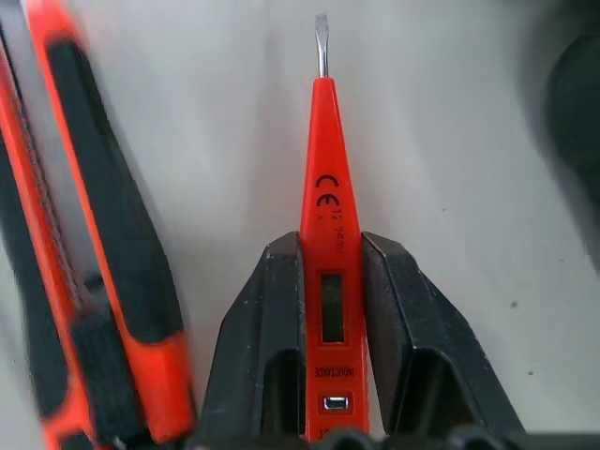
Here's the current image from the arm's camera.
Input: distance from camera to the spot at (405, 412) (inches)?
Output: Around 2.6 inches.
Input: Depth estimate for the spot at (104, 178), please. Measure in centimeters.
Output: Estimated at 9.1 centimeters.
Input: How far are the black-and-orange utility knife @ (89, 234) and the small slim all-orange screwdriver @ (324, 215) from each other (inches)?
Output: Straight line: 2.4 inches.
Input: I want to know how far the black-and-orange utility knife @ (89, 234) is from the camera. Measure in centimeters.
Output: Maybe 9.4 centimeters.
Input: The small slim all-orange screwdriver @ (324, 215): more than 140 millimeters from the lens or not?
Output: No.
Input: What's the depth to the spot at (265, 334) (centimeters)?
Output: The camera is 6.3 centimeters from the spot at (265, 334).
